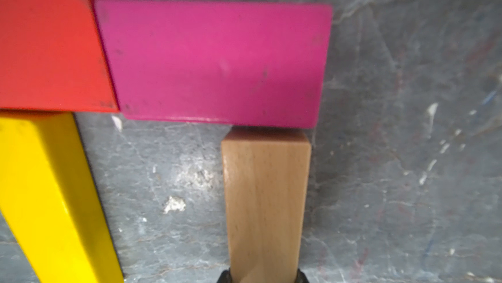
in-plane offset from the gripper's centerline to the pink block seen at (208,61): Left: 0.7 in / up: 3.5 in.
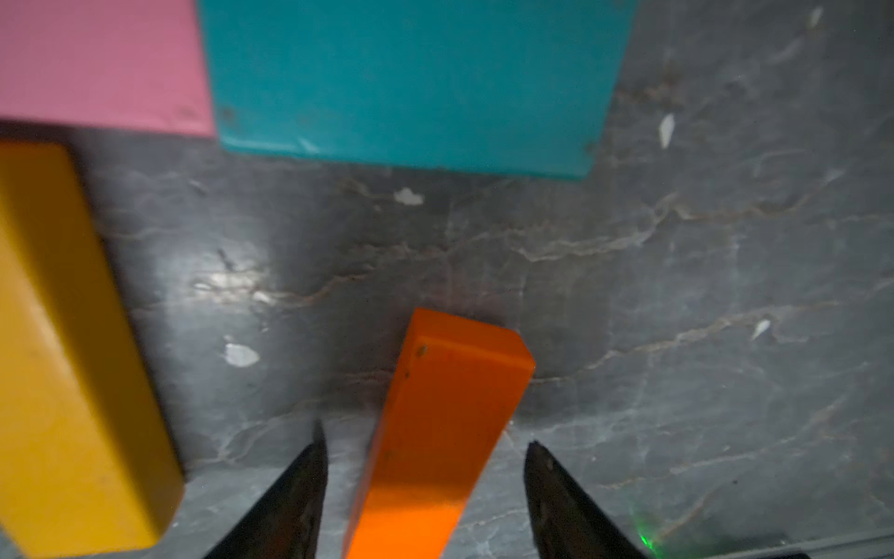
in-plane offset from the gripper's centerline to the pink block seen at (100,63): Left: 1.7 in / up: 3.7 in.
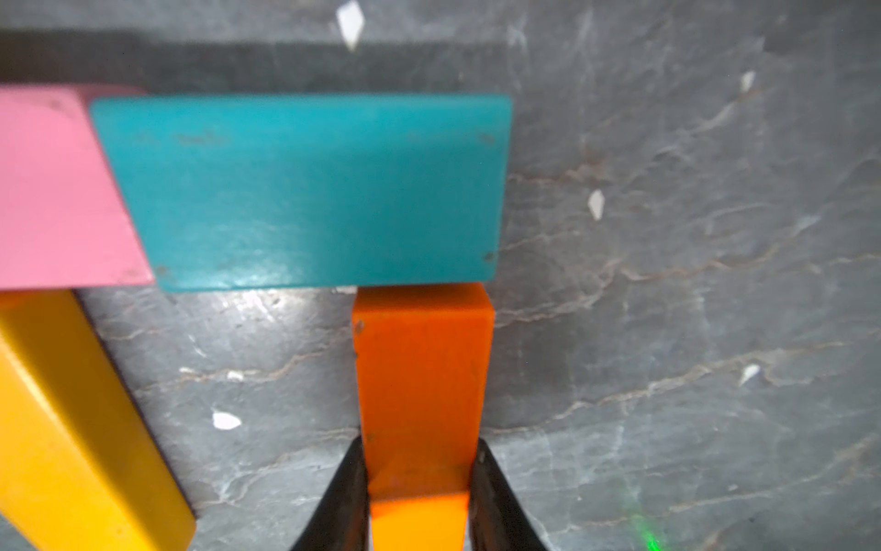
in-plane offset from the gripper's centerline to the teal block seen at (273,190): Left: 1.0 in / up: 3.0 in.
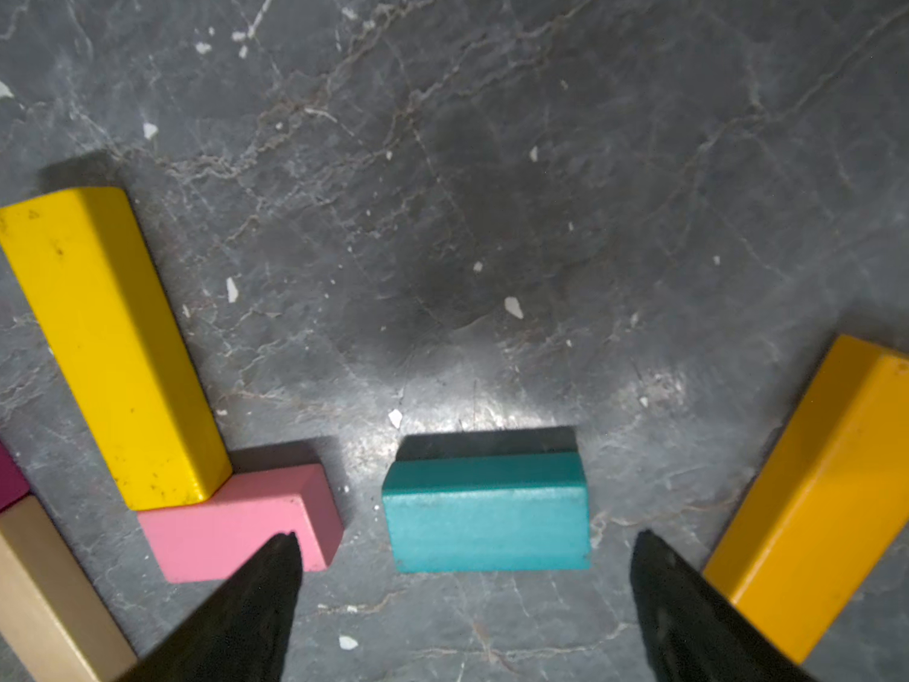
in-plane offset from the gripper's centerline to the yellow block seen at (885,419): Right: 4.0 in / up: 0.9 in.
